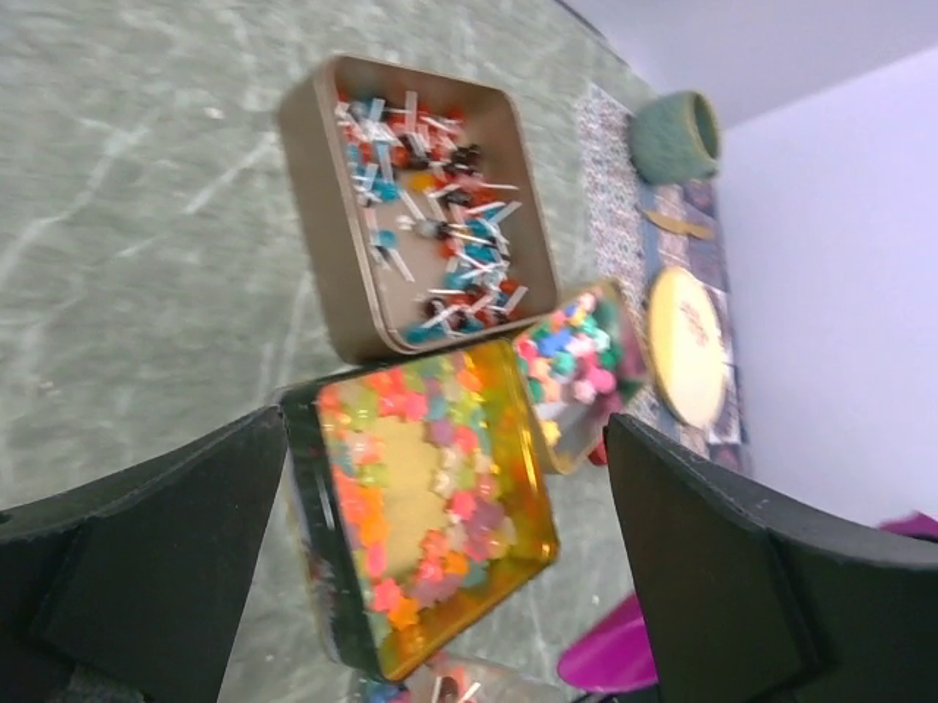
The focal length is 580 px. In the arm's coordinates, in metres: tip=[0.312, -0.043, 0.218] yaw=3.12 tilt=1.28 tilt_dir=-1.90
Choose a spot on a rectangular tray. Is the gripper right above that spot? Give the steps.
Rectangular tray: at (356, 640)
Where the gripper would land: (174, 463)
Offset right in the image ≈ 0.096 m
Offset up in the image ≈ -0.090 m
Image right, in the arm's axes = (cos(yaw), sin(yaw)) = (cos(3.12), sin(3.12)) = (-1.000, 0.022)
Image up, in the arm's axes = (-sin(yaw), cos(yaw)) = (-0.022, -1.000)
Move = offset right × image right + offset up × image up = 0.096 × (-1.000, 0.022) + (-0.090) × (-0.022, -1.000) = (-0.094, 0.092) m
Target = tip + move = (0.312, -0.043) + (-0.094, 0.092) = (0.218, 0.049) m
Length of the move = √((-0.094)² + 0.092²) = 0.132 m
Lined up (within 0.02 m)? 0.132 ≥ 0.02, so no
